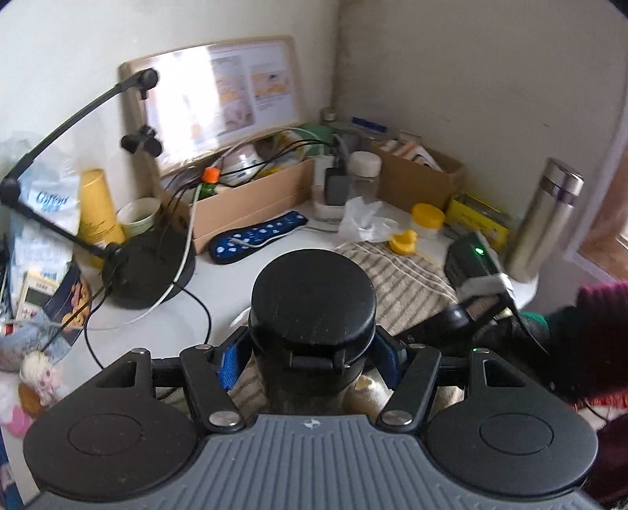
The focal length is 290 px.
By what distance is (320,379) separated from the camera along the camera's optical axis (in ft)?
0.345

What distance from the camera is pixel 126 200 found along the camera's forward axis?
48.3 centimetres

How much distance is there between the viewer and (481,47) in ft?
1.345

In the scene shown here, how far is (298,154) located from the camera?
1.867ft

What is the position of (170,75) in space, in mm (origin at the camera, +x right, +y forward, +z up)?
(-243, 397, 325)

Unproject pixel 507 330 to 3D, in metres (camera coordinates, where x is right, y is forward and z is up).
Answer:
(0.165, 0.202, -0.058)

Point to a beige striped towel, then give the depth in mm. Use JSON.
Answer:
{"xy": [408, 274], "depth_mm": 453}

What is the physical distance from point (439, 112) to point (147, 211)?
0.653 meters

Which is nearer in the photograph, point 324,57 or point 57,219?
point 57,219

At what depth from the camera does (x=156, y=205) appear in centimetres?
49.1

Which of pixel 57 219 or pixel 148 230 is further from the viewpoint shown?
pixel 148 230

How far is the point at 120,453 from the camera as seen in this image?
0.138 feet

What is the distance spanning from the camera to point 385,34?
0.535 m

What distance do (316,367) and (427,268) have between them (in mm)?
412

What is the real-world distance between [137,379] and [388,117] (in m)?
0.750

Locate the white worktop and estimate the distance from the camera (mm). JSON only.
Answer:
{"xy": [220, 278], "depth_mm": 426}

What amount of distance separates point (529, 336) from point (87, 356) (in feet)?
1.614

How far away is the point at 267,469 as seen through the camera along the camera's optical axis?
4.3 cm

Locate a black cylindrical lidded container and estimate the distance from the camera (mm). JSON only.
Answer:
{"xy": [311, 297], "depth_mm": 113}

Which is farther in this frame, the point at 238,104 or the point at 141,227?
the point at 238,104
